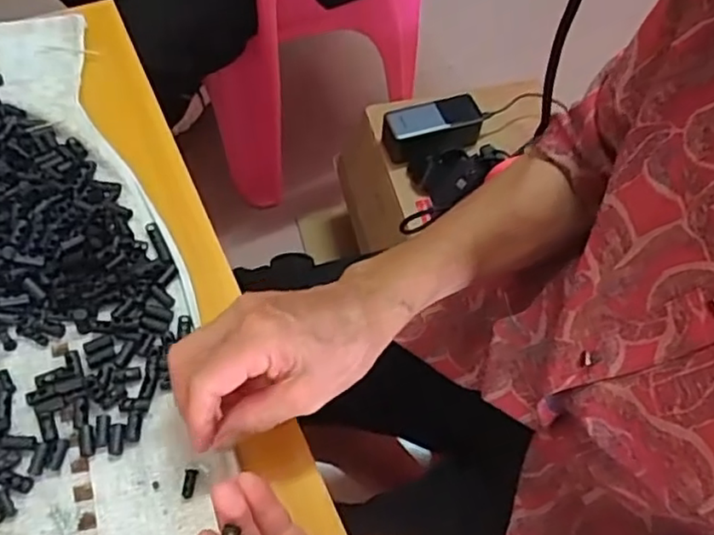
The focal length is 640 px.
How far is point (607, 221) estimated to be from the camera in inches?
14.57

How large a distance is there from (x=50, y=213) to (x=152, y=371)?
14.1 centimetres

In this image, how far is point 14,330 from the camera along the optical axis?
0.430 meters

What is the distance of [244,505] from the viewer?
0.328 m

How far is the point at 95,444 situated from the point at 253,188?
72.6 cm

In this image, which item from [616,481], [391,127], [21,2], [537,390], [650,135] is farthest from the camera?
[21,2]

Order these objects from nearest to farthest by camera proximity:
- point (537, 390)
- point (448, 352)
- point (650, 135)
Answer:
point (650, 135), point (537, 390), point (448, 352)

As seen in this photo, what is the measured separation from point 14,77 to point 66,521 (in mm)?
382

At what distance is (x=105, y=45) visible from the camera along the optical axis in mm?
582

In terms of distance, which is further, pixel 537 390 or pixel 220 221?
pixel 220 221

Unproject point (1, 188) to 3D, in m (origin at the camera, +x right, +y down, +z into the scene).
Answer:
(-0.252, -0.056, 0.456)

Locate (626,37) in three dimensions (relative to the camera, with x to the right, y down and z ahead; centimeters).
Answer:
(71.5, -61.1, 170.6)

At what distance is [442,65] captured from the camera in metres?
1.908

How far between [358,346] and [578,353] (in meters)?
0.136

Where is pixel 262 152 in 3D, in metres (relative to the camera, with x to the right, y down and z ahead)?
(-0.151, -0.185, 1.033)

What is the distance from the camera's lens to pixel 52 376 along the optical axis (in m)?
0.415

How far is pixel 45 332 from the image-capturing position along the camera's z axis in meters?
0.433

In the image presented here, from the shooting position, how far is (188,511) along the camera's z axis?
0.382m

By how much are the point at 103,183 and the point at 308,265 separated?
189 mm

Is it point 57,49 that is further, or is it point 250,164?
point 250,164

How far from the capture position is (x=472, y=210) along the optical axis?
43.9cm

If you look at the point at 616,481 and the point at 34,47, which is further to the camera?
the point at 34,47

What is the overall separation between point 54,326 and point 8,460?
0.295 ft
